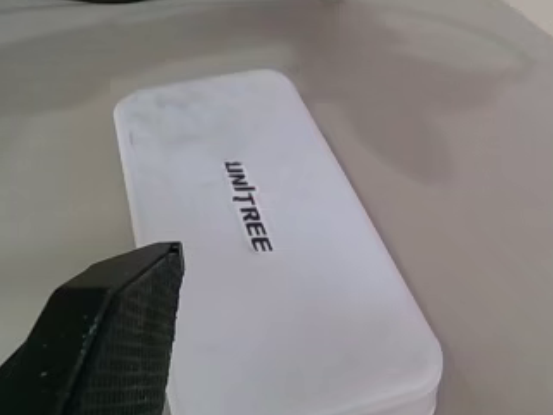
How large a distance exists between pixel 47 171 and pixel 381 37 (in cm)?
21.5

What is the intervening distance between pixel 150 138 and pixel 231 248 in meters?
0.08

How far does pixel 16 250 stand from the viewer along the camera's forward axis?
0.966 feet

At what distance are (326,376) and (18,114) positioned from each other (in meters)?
0.24

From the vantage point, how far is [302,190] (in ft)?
0.95

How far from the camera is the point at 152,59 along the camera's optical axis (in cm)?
40.5

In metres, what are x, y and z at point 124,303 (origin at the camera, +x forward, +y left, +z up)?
(0.079, 0.017, -0.011)

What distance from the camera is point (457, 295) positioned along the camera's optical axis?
26.8cm

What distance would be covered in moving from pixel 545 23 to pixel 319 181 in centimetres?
24.2

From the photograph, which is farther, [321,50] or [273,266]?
[321,50]

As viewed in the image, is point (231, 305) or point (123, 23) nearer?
point (231, 305)

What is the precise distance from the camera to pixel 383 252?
10.39 inches

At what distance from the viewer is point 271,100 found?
33.7 cm

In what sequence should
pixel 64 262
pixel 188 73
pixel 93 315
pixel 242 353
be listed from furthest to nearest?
pixel 188 73 > pixel 64 262 > pixel 242 353 > pixel 93 315

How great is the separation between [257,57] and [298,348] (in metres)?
0.22

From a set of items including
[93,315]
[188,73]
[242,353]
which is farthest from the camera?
[188,73]

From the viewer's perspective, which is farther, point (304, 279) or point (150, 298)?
point (304, 279)

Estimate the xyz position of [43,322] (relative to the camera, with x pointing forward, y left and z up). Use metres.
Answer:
(0.075, 0.025, -0.012)

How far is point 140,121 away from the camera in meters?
0.33

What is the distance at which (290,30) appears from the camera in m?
0.43

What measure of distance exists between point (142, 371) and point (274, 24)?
1.225 ft

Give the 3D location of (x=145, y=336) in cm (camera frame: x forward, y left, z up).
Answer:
(8.6, 1.6, -1.6)

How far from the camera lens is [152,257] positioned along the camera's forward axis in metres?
0.10
